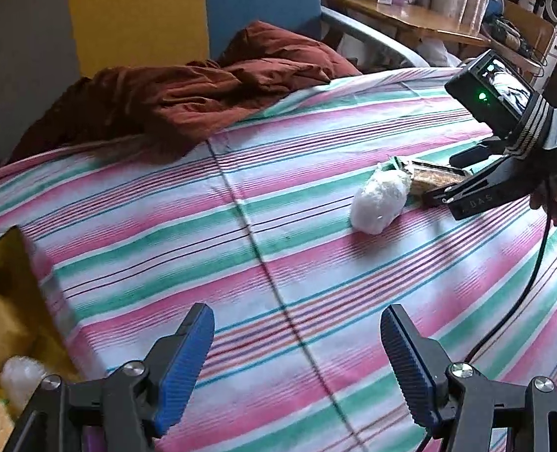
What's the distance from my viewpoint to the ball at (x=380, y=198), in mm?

244 mm

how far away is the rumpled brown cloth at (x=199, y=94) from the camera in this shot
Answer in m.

0.320 m

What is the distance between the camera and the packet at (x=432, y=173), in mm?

292 mm

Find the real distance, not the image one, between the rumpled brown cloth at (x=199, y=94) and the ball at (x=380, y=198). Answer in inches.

9.1 in

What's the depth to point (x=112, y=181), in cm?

28.8 cm

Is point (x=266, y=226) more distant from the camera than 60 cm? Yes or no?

No

